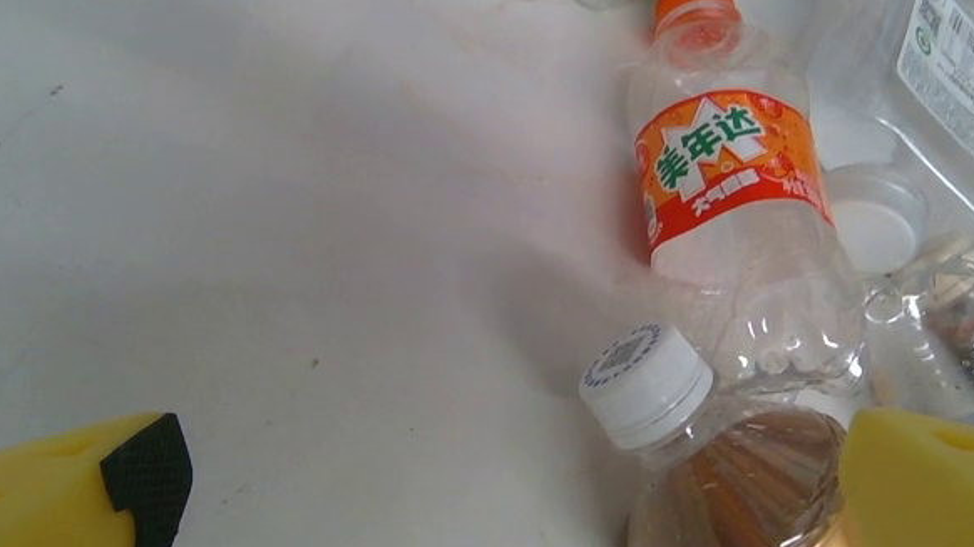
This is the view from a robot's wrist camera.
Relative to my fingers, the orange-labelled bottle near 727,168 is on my right.
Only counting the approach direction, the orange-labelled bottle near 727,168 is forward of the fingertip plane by 104 millimetres.
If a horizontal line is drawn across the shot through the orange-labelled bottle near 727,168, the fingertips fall below it.
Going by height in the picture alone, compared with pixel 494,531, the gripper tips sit higher.
